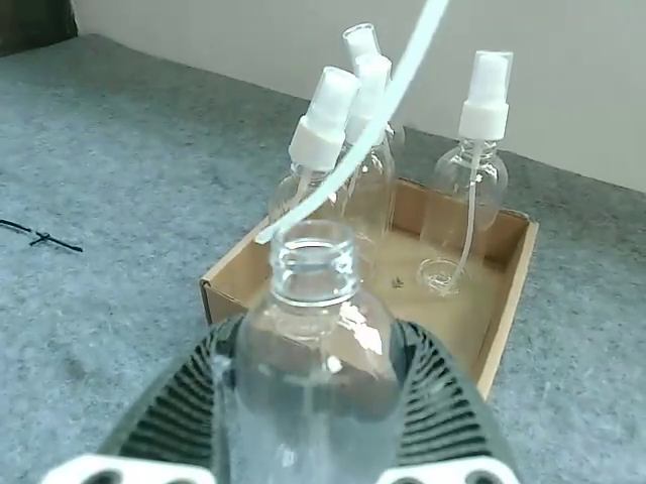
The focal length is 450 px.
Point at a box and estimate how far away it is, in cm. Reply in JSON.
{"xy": [474, 327], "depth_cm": 27.5}
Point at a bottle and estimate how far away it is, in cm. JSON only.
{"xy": [319, 362], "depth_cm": 10.1}
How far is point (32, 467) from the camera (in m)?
0.203
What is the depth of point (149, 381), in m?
0.239
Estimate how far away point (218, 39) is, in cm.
54.2
